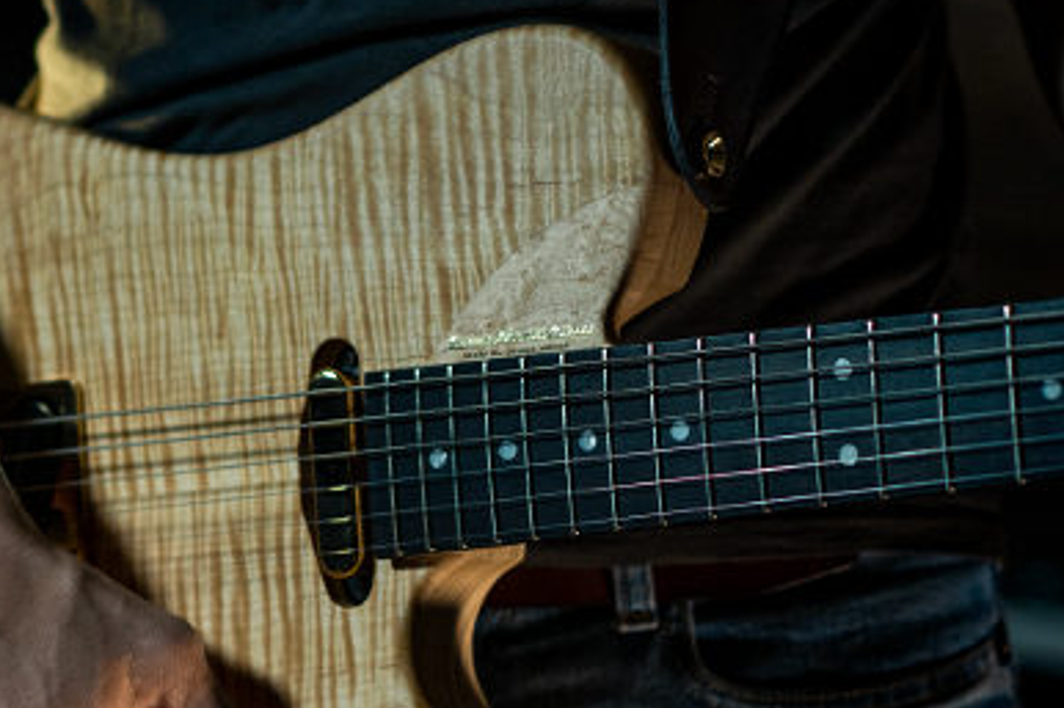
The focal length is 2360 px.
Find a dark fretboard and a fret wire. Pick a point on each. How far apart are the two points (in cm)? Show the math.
Dark fretboard: pixel (784, 417), depth ≈ 71.4 cm
Fret wire: pixel (654, 425), depth ≈ 73.2 cm
Offset across the image ≈ 3.8 cm
Depth offset = 73.2 - 71.4 = 1.8 cm
Total distance = √(offset across the image² + depth offset²) = √(3.8² + 1.8²) = 4.2 cm
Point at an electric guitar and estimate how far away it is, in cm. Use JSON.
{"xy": [348, 447], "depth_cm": 77.5}
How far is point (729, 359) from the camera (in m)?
0.72
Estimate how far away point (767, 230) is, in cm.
79.6
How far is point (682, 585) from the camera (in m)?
0.80
